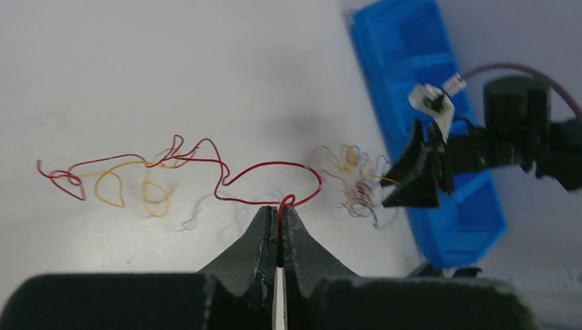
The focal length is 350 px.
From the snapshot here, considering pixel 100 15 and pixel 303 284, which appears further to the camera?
pixel 100 15

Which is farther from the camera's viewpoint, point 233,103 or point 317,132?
point 317,132

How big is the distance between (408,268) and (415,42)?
0.589 metres

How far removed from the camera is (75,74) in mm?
436

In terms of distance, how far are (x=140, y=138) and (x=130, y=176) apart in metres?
0.056

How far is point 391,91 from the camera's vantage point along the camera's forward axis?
0.772 m

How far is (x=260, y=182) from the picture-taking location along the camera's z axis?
575mm

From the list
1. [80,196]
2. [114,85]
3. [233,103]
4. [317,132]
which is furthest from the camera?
[317,132]

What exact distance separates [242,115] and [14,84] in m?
0.310

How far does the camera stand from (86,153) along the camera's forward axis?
1.396ft

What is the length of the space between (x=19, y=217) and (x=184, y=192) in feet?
0.639

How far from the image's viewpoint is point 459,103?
0.868m

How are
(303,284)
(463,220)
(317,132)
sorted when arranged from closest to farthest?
(303,284) → (317,132) → (463,220)

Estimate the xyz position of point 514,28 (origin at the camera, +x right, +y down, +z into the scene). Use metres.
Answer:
(0.519, -0.317, 0.788)

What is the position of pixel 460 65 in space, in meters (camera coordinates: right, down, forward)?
(0.445, -0.262, 0.894)

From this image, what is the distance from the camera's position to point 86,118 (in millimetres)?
433

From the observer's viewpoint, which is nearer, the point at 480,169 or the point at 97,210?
the point at 97,210

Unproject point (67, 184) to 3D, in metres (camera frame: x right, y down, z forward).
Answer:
(-0.272, 0.023, 0.407)

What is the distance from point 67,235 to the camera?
0.396 m

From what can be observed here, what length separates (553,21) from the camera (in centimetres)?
73.4

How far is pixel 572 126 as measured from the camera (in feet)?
1.354

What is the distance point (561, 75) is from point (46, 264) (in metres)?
0.999

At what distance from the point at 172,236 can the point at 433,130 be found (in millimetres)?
389
